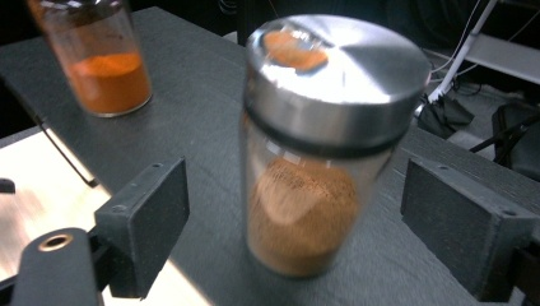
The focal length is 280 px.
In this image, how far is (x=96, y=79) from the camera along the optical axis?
185 mm

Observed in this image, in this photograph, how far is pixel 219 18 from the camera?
1.493m

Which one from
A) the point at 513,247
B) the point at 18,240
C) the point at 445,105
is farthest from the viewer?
the point at 445,105

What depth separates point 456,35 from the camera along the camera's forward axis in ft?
6.276

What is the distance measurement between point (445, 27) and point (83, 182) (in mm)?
2296

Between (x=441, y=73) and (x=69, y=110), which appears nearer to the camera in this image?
(x=69, y=110)

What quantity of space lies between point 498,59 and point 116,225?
216.9cm

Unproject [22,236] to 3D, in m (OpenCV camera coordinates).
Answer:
(-0.332, 0.112, 0.370)

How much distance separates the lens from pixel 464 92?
7.972 ft

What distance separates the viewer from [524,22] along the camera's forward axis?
1.702 meters

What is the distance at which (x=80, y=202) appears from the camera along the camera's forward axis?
0.411 meters

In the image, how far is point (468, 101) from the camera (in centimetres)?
233.0

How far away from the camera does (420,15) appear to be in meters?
1.894

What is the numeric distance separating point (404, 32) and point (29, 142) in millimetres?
2249

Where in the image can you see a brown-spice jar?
(319, 158)

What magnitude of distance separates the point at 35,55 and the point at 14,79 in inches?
1.61

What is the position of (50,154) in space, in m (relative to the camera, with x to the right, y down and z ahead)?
(-0.378, 0.003, 0.474)

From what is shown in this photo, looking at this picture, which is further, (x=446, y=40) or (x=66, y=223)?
(x=446, y=40)
